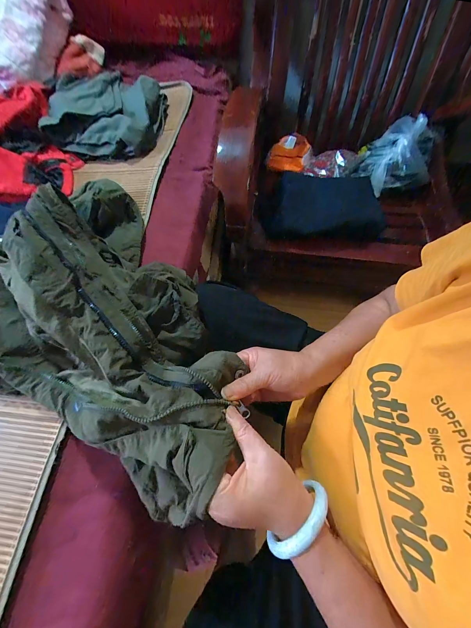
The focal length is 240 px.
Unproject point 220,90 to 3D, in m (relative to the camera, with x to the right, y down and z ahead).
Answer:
(-0.042, -0.641, 0.703)

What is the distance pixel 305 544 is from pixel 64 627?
0.261 metres

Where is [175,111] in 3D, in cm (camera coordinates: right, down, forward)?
(-16.7, -56.1, 68.0)

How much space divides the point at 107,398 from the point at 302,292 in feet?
2.144

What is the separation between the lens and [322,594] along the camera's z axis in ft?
0.713

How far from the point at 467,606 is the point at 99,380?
0.375 metres

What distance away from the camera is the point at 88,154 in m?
0.603

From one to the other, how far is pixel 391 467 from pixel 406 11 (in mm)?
866

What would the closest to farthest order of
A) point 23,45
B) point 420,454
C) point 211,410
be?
1. point 420,454
2. point 211,410
3. point 23,45

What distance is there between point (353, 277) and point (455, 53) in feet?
1.997

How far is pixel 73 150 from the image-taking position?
0.600m

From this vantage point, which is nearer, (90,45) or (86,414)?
(86,414)

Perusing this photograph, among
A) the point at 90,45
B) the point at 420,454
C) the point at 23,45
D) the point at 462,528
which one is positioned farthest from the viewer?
the point at 90,45

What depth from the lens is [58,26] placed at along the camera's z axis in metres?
0.689

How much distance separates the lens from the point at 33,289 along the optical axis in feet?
1.017

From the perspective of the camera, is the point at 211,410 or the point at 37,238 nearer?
the point at 211,410

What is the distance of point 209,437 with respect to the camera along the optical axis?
0.241 meters

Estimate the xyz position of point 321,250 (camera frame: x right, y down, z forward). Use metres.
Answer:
(0.218, -0.161, 0.622)

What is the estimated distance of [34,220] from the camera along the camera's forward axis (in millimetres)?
345

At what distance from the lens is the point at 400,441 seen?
0.204 metres

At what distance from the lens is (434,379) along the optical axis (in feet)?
0.650

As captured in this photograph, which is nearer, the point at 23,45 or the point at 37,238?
the point at 37,238

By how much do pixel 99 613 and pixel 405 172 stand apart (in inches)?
39.72
